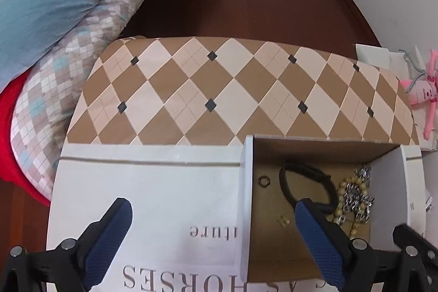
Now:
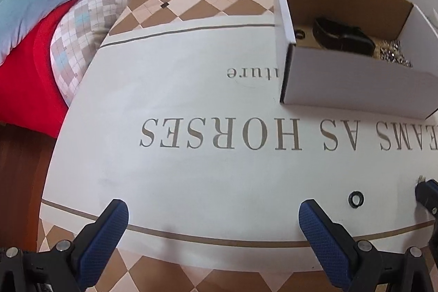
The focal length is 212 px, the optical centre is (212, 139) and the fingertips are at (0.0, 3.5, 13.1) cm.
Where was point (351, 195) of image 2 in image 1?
out of view
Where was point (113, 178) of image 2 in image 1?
out of view
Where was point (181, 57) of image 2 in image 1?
[146, 200]
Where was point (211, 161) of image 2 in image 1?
out of view
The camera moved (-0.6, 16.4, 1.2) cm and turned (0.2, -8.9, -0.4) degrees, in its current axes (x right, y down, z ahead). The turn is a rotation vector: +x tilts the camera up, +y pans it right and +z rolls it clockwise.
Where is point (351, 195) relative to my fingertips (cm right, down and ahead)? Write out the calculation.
Match in image 1: out of view, so can't triangulate
Estimated depth: about 13.8 cm
Right of the camera: about 11.1 cm
Down from the camera: about 4.4 cm
Offset = (right, down, depth) - fingertips = (11.1, 4.4, 13.8) - (0.0, 3.5, 13.1) = (11.1, 0.9, 0.7) cm
Between the fingers? no
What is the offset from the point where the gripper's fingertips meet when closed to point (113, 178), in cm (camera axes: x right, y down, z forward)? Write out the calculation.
Match in image 1: out of view, so can't triangulate
Estimated depth: about 18.1 cm
Right of the camera: about -9.3 cm
Down from the camera: about 3.6 cm
Offset = (right, down, depth) - fingertips = (-9.3, 3.6, 18.1) - (0.0, 3.5, 13.1) = (-9.3, 0.1, 5.0) cm
Between the fingers? no
